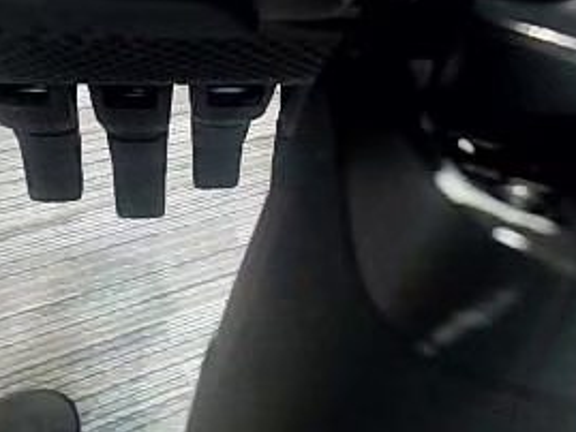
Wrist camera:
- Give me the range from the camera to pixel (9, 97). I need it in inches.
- 4.2 inches or so.
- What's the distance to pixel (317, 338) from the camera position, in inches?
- It's roughly 2.5 inches from the lens.
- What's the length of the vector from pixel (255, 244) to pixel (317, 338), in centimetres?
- Looks like 1.6 centimetres.
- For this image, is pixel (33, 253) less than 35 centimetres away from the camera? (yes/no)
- No
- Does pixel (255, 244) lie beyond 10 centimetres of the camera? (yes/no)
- No
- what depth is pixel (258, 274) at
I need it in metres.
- Somewhere near 0.073 metres.
